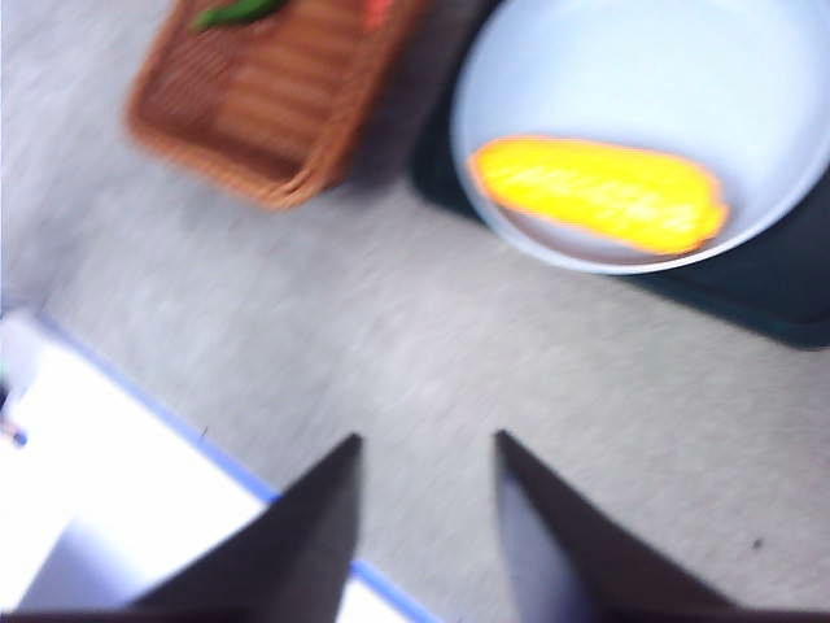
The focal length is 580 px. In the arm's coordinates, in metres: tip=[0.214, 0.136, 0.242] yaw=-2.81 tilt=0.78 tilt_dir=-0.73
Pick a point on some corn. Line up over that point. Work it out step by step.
Corn: at (597, 196)
Going straight down, the gripper lands at: (598, 473)
Gap right in the picture ≈ 0.017 m
Gap up in the picture ≈ 0.137 m
Picture right, in the arm's axes = (cos(yaw), sin(yaw)) = (cos(-2.81), sin(-2.81)) = (-0.946, -0.326)
Picture up, in the arm's axes = (-sin(yaw), cos(yaw)) = (0.326, -0.946)
Move = gap right × picture right + gap up × picture up = 0.017 × (-0.946, -0.326) + 0.137 × (0.326, -0.946) = (0.029, -0.135) m
Goal = tip + move = (0.214, 0.136) + (0.029, -0.135) = (0.243, 0.001) m
Length of the move = √(0.029² + (-0.135)²) = 0.138 m
Lined up before moving (within 0.02 m)? 0.138 ≥ 0.02, so no
